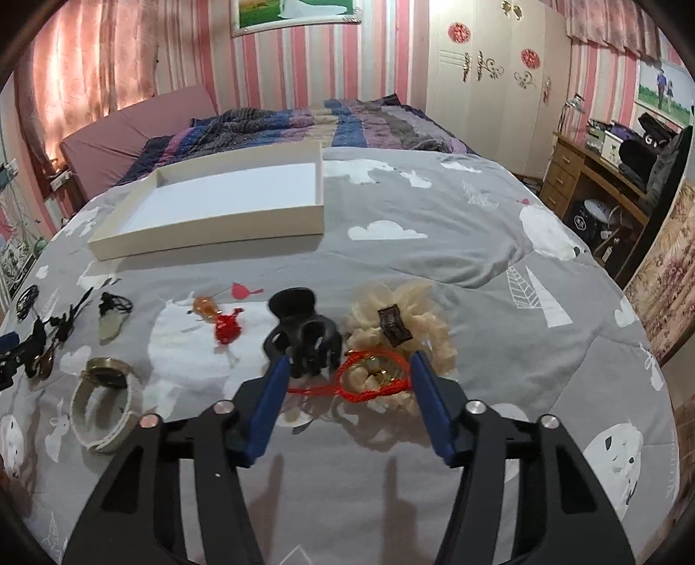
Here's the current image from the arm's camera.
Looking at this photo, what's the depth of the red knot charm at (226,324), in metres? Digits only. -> 0.182
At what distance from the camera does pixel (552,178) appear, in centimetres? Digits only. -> 168.1
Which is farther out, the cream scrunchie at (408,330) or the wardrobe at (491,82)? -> wardrobe
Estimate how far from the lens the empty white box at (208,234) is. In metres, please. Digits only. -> 0.252
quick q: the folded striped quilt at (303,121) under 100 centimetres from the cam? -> no
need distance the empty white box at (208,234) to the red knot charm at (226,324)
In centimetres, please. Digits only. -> 12.3
